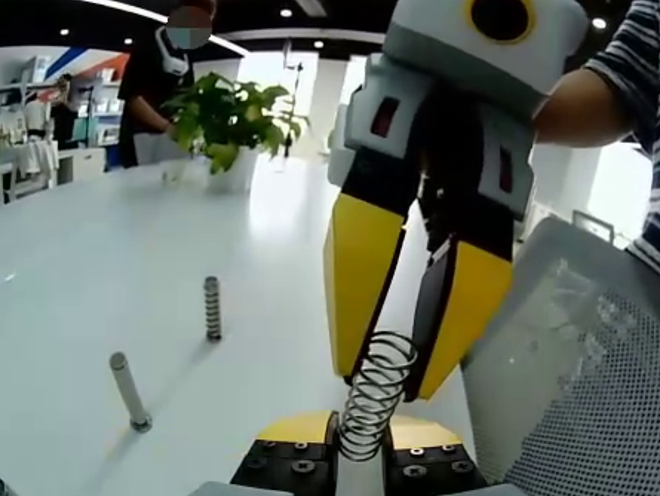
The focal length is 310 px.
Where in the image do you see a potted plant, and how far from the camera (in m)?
(233, 119), 0.728 m

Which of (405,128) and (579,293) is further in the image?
(579,293)

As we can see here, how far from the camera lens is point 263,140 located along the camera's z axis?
770mm

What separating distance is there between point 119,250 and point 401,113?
454mm

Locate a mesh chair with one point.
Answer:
(616, 401)

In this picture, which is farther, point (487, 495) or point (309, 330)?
point (309, 330)

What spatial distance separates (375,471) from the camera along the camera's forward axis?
15.7cm

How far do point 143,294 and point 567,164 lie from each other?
14.457 ft

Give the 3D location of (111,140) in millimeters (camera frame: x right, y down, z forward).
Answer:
(-3177, -1641, 3574)

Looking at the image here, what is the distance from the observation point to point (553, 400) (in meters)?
0.18

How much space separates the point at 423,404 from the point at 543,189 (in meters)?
4.36

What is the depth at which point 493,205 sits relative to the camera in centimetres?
9.7

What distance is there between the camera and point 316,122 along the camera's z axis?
170.07 inches

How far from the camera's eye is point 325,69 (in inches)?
161.13

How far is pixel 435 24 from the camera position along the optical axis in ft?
0.32

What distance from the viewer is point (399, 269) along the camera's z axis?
1.571 feet

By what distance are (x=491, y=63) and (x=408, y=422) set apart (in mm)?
142

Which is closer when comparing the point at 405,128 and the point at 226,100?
the point at 405,128

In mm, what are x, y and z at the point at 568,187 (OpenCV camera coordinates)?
(2960, -834, 3046)
